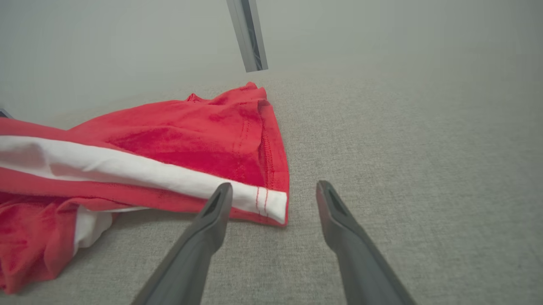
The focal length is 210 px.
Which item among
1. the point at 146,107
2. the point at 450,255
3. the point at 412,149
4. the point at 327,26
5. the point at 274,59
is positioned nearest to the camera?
the point at 450,255

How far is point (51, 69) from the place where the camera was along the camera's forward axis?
2.073 feet

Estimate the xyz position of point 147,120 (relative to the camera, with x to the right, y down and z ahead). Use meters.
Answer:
(-0.110, -0.043, 0.184)

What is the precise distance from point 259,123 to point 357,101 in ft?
0.36

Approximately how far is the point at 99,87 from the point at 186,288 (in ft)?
2.86

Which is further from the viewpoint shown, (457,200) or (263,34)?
(263,34)

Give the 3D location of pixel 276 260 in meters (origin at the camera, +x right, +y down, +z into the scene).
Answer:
(0.003, 0.050, 0.113)

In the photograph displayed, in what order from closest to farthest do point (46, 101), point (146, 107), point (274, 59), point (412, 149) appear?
point (412, 149)
point (146, 107)
point (274, 59)
point (46, 101)

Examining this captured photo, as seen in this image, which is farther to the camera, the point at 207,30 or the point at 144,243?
the point at 207,30

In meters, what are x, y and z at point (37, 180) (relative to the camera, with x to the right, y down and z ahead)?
(-0.154, 0.008, 0.131)

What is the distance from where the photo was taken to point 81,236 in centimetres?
12.8

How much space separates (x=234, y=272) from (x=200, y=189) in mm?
52

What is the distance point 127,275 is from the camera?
12.4 cm

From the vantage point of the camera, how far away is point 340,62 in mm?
303

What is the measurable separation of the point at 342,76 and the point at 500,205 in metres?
0.21

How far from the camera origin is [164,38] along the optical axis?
0.57 m

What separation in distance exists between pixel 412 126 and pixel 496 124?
60mm

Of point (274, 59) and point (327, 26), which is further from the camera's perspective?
point (274, 59)

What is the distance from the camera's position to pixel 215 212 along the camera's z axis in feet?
0.28

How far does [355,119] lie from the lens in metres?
0.19

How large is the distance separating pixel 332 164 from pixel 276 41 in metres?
0.55

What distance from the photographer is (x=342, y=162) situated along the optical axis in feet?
0.50

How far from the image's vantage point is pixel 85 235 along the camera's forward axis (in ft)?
0.43
